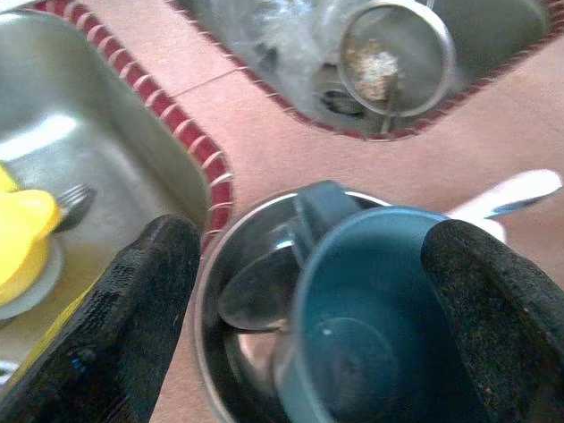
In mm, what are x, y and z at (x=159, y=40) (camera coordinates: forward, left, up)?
(307, 104, 146)

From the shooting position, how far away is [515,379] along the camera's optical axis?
6.4 centimetres

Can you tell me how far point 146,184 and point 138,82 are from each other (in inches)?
5.13

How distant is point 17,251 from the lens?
1.013ft

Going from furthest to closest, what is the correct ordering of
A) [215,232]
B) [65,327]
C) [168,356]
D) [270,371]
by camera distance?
[215,232]
[270,371]
[168,356]
[65,327]

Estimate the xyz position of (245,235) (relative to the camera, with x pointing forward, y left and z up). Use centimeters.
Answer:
(19.3, 1.9, -1.3)

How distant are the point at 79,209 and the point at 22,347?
0.451 ft

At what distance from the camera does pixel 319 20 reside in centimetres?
51.8

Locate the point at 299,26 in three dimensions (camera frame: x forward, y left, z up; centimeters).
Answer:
(49.0, -2.5, 25.3)

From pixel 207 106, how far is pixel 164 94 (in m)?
0.036

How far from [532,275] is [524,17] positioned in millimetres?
518

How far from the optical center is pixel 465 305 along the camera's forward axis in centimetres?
8.1

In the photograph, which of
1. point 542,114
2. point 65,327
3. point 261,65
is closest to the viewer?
point 65,327

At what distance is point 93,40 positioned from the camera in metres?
0.306

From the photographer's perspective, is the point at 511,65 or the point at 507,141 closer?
the point at 507,141

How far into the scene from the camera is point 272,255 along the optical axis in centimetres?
19.7

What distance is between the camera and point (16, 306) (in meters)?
0.324

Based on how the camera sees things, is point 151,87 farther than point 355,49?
No

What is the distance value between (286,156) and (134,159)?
0.687 feet

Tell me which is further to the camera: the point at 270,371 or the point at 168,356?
the point at 270,371

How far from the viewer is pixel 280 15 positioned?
18.49 inches

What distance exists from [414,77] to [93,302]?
57.1 centimetres

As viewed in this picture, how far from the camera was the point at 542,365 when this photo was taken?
0.058 m
